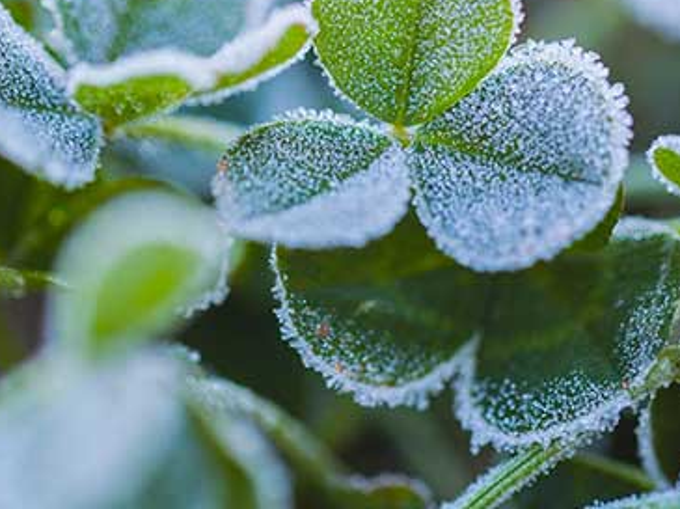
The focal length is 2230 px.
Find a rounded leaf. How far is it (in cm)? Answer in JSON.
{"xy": [410, 13], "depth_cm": 10.8}
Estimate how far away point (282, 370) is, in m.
0.136
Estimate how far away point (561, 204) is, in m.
0.101
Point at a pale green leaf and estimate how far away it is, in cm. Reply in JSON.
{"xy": [522, 159], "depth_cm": 10.5}
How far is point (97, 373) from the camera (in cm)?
8.3
